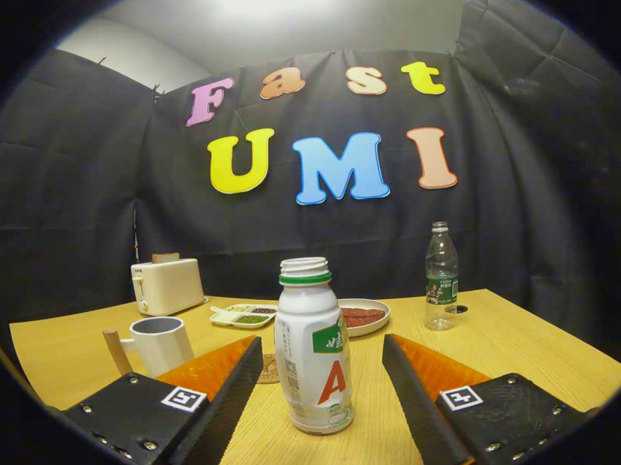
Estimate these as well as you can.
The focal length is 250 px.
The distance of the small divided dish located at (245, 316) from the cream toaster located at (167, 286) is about 25.3 centimetres.
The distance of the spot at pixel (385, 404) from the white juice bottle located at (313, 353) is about 15.0 centimetres.
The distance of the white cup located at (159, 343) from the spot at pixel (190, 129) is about 115.8 centimetres.
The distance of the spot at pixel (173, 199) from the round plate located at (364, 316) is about 97.4 centimetres.
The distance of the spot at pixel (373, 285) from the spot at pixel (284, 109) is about 87.5 centimetres.
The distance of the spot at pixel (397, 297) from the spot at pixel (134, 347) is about 77.2 centimetres.
